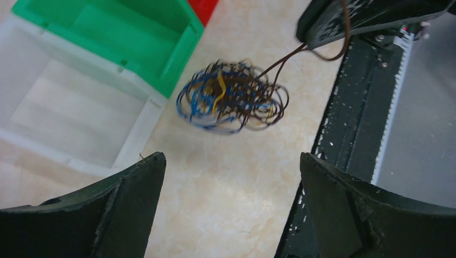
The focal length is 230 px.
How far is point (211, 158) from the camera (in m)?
0.349
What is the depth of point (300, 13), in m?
0.424
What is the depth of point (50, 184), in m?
0.297
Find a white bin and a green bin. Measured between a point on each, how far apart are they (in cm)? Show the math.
White bin: pixel (81, 109), depth ≈ 31.5 cm
Green bin: pixel (143, 33), depth ≈ 35.0 cm
Offset in the image plane ≈ 13.9 cm
Depth offset = 35.0 − 31.5 = 3.5 cm
Total distance = √(offset in the image plane² + depth offset²) = √(13.9² + 3.5²) = 14.3 cm
